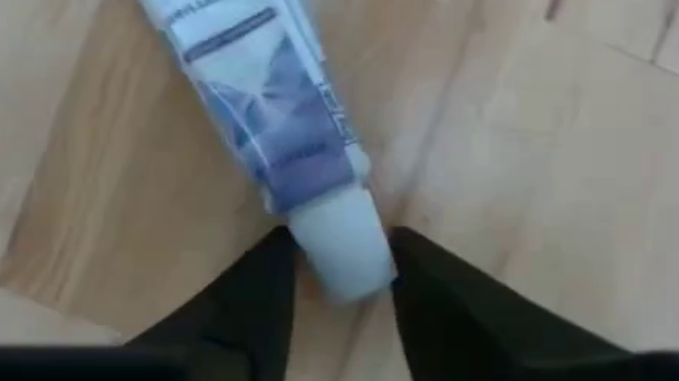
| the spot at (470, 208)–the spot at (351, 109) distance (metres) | 0.03 |
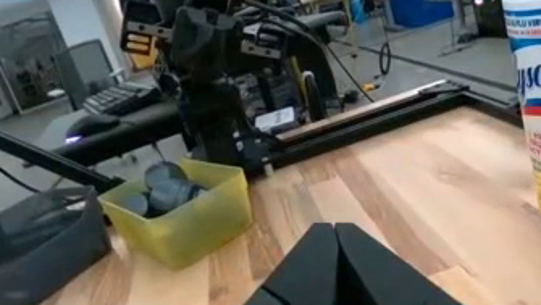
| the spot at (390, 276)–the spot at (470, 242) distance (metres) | 0.40 |
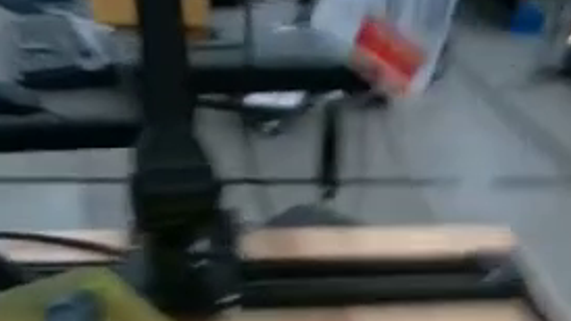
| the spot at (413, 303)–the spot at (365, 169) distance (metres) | 2.68 |
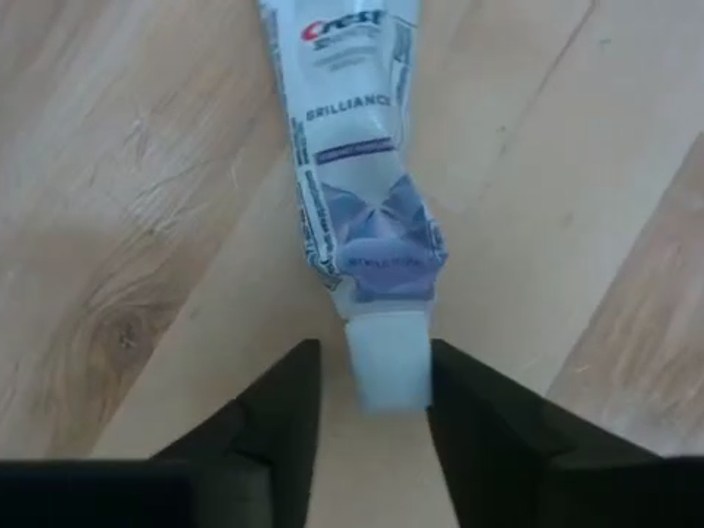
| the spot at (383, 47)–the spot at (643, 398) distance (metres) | 0.10 |
